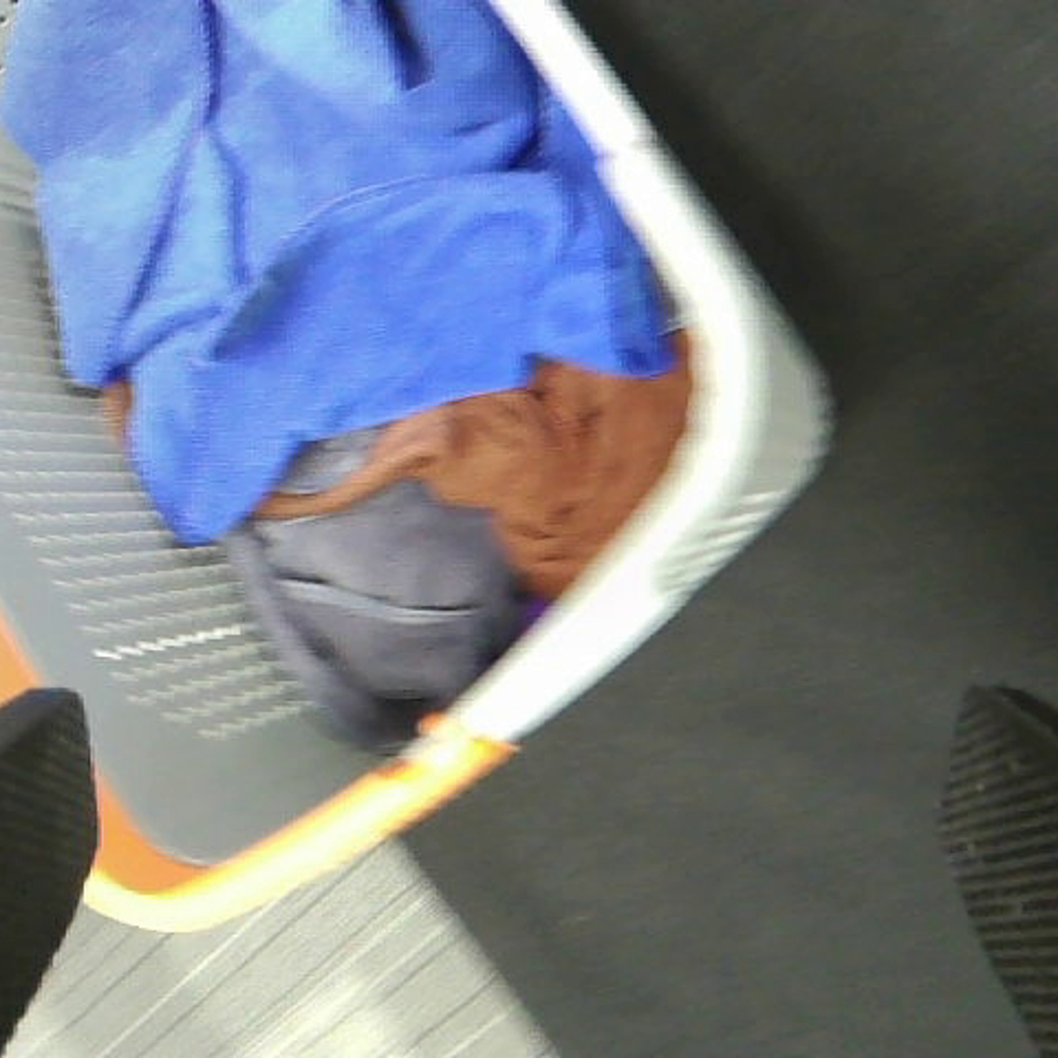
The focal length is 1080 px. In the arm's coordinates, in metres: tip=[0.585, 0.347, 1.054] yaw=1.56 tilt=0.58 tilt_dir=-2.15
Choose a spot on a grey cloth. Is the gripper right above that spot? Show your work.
Grey cloth: at (384, 609)
Where the gripper would land: (927, 529)
Offset right in the picture ≈ -0.184 m
Offset up in the picture ≈ -0.036 m
Picture right, in the arm's axes = (cos(yaw), sin(yaw)) = (cos(1.56), sin(1.56)) = (0.011, 1.000)
Picture up, in the arm's axes = (-sin(yaw), cos(yaw)) = (-1.000, 0.011)
Move = offset right · picture right + offset up · picture up = -0.184 · (0.011, 1.000) + (-0.036) · (-1.000, 0.011) = (0.034, -0.184) m
Target = tip + move = (0.585, 0.347) + (0.034, -0.184) = (0.619, 0.163) m
Length of the move = √(0.034² + (-0.184)²) = 0.187 m
Lined up (within 0.02 m)? 0.187 ≥ 0.02, so no
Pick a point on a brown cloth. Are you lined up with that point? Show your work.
Brown cloth: at (571, 477)
Where the gripper would land: (927, 529)
Offset right in the picture ≈ -0.114 m
Offset up in the picture ≈ 0.017 m
Picture right, in the arm's axes = (cos(yaw), sin(yaw)) = (cos(1.56), sin(1.56)) = (0.011, 1.000)
Picture up, in the arm's axes = (-sin(yaw), cos(yaw)) = (-1.000, 0.011)
Move = offset right · picture right + offset up · picture up = -0.114 · (0.011, 1.000) + 0.017 · (-1.000, 0.011) = (-0.018, -0.114) m
Target = tip + move = (0.585, 0.347) + (-0.018, -0.114) = (0.567, 0.233) m
Length of the move = √((-0.018)² + (-0.114)²) = 0.115 m
Lined up (within 0.02 m)? 0.115 ≥ 0.02, so no
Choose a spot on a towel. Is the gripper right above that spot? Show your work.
Towel: at (329, 243)
Where the gripper would land: (927, 529)
Offset right in the picture ≈ -0.202 m
Offset up in the picture ≈ 0.102 m
Picture right, in the arm's axes = (cos(yaw), sin(yaw)) = (cos(1.56), sin(1.56)) = (0.011, 1.000)
Picture up, in the arm's axes = (-sin(yaw), cos(yaw)) = (-1.000, 0.011)
Move = offset right · picture right + offset up · picture up = -0.202 · (0.011, 1.000) + 0.102 · (-1.000, 0.011) = (-0.104, -0.201) m
Target = tip + move = (0.585, 0.347) + (-0.104, -0.201) = (0.481, 0.146) m
Length of the move = √((-0.104)² + (-0.201)²) = 0.226 m
Lined up (within 0.02 m)? 0.226 ≥ 0.02, so no
